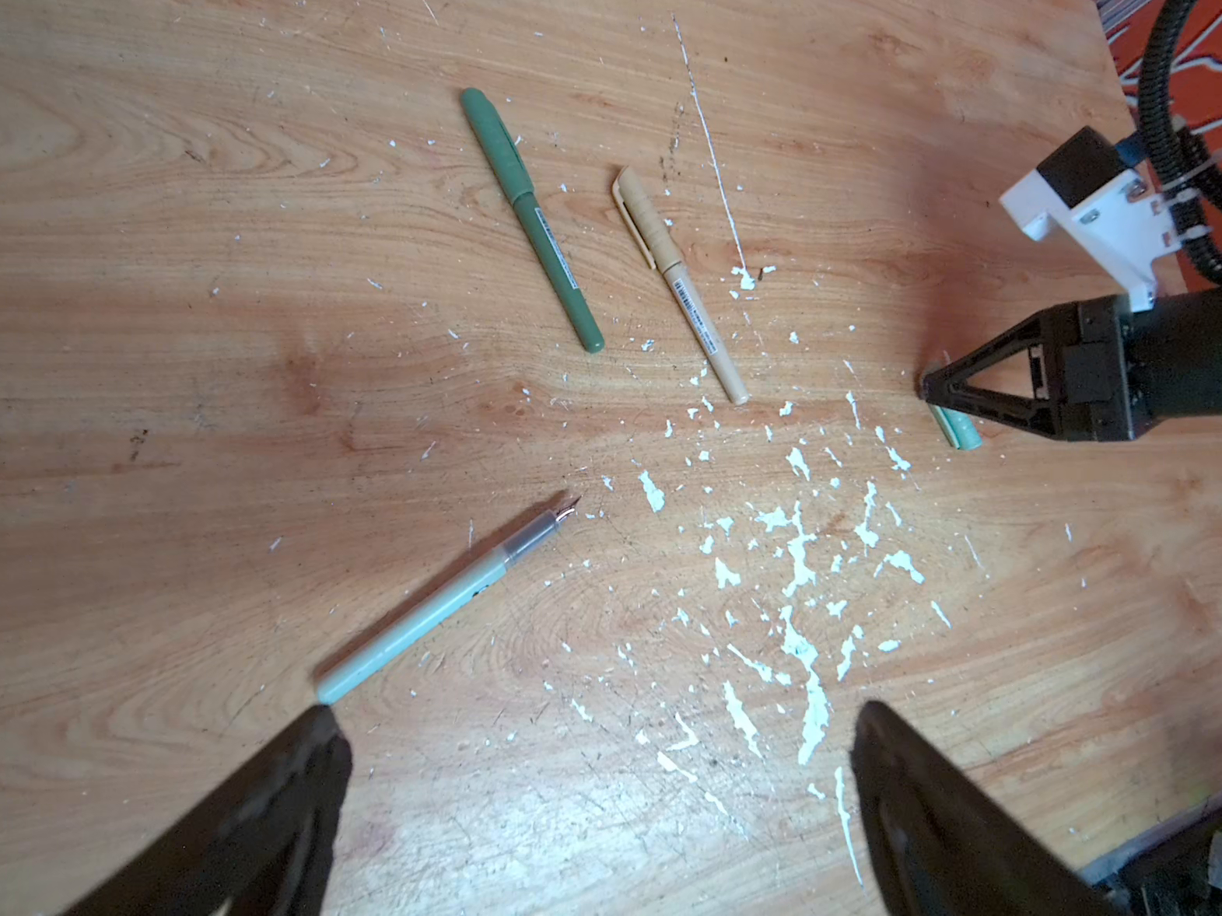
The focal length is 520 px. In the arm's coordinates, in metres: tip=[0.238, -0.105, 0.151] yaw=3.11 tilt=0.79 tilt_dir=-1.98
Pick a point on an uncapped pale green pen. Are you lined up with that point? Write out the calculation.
Uncapped pale green pen: at (448, 602)
Going straight down, the gripper lands at: (468, 646)
Offset right in the picture ~ -0.011 m
Offset up in the picture ~ 0.018 m
Picture right, in the arm's axes = (cos(yaw), sin(yaw)) = (cos(3.11), sin(3.11)) = (-1.000, 0.032)
Picture up, in the arm's axes = (-sin(yaw), cos(yaw)) = (-0.032, -1.000)
Move = offset right * picture right + offset up * picture up = -0.011 * (-1.000, 0.032) + 0.018 * (-0.032, -1.000) = (0.010, -0.018) m
Target = tip + move = (0.238, -0.105) + (0.010, -0.018) = (0.248, -0.123) m
Length of the move = sqrt(0.010**2 + (-0.018)**2) = 0.021 m
Lined up (within 0.02 m)? 0.021 >= 0.02, so no
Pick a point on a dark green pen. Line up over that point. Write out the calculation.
Dark green pen: at (533, 217)
Going straight down, the gripper lands at: (468, 646)
Offset right in the picture ~ 0.020 m
Offset up in the picture ~ 0.191 m
Picture right, in the arm's axes = (cos(yaw), sin(yaw)) = (cos(3.11), sin(3.11)) = (-1.000, 0.032)
Picture up, in the arm's axes = (-sin(yaw), cos(yaw)) = (-0.032, -1.000)
Move = offset right * picture right + offset up * picture up = 0.020 * (-1.000, 0.032) + 0.191 * (-0.032, -1.000) = (-0.026, -0.190) m
Target = tip + move = (0.238, -0.105) + (-0.026, -0.190) = (0.212, -0.295) m
Length of the move = sqrt((-0.026)**2 + (-0.190)**2) = 0.192 m
Lined up already (within 0.02 m)? 0.192 >= 0.02, so no
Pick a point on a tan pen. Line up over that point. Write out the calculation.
Tan pen: at (681, 285)
Going straight down, the gripper lands at: (468, 646)
Offset right in the picture ~ 0.105 m
Offset up in the picture ~ 0.171 m
Picture right, in the arm's axes = (cos(yaw), sin(yaw)) = (cos(3.11), sin(3.11)) = (-1.000, 0.032)
Picture up, in the arm's axes = (-sin(yaw), cos(yaw)) = (-0.032, -1.000)
Move = offset right * picture right + offset up * picture up = 0.105 * (-1.000, 0.032) + 0.171 * (-0.032, -1.000) = (-0.110, -0.168) m
Target = tip + move = (0.238, -0.105) + (-0.110, -0.168) = (0.128, -0.273) m
Length of the move = sqrt((-0.110)**2 + (-0.168)**2) = 0.201 m
Lined up already (within 0.02 m)? 0.201 >= 0.02, so no
